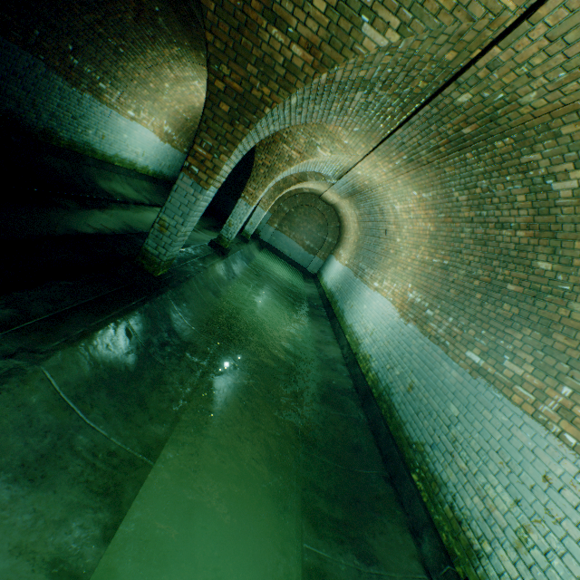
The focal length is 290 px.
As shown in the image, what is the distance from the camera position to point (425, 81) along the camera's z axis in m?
3.39

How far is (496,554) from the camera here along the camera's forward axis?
2723 millimetres

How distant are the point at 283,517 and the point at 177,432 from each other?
4.81 ft

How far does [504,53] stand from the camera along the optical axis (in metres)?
2.42

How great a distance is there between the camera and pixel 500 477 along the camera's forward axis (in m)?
3.05

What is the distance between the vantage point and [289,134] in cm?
778

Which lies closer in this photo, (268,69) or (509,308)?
(268,69)

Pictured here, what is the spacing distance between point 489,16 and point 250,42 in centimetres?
243

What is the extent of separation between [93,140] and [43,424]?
950 centimetres

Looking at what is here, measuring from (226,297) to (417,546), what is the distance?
5675 millimetres

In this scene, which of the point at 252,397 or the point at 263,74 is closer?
the point at 263,74

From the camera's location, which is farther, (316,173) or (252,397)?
(316,173)

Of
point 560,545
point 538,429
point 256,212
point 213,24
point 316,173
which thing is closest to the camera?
point 560,545

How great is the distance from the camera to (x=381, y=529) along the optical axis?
337 cm

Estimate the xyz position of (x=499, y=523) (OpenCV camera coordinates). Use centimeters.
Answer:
(205, 228, 283)

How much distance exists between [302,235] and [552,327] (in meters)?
16.6

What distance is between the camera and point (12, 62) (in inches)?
226

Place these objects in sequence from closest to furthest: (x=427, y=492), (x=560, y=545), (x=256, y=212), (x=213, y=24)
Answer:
(x=560, y=545) < (x=213, y=24) < (x=427, y=492) < (x=256, y=212)

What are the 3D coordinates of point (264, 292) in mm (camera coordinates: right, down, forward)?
(-933, 82, 10477)

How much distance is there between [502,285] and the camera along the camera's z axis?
13.8 feet

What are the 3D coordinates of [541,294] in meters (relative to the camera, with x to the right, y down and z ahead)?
(3.09, 0.06, 3.56)

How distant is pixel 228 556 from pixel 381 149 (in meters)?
6.44

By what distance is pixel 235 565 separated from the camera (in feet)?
8.05
